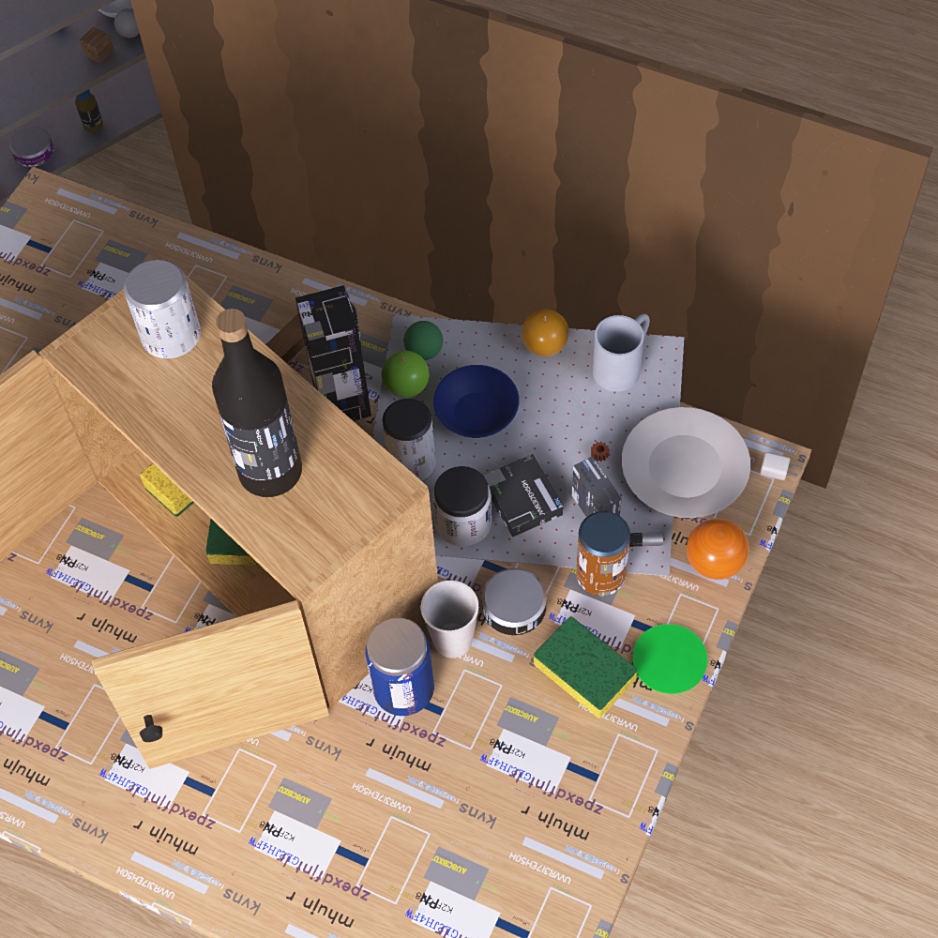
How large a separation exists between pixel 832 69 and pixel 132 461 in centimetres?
191.9

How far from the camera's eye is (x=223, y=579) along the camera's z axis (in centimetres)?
223.6

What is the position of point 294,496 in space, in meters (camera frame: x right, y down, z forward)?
(-0.203, 0.032, 1.944)

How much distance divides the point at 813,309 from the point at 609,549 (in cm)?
71.6

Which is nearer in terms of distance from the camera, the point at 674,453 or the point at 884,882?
the point at 674,453

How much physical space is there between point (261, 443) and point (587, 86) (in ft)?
2.90

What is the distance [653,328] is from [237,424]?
3.951 ft

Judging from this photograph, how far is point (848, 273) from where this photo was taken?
2.52 metres

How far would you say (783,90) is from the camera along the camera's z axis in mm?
3512

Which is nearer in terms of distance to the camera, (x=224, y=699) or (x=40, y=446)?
(x=224, y=699)

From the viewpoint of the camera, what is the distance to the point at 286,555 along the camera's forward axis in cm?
190.5

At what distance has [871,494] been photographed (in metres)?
3.02

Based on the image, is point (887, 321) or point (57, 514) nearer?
point (57, 514)

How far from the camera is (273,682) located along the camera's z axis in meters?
2.01

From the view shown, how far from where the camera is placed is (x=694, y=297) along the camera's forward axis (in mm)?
2732

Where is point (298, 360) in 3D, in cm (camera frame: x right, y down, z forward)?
(-24.7, -15.7, 242.2)

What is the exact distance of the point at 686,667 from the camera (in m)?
2.16
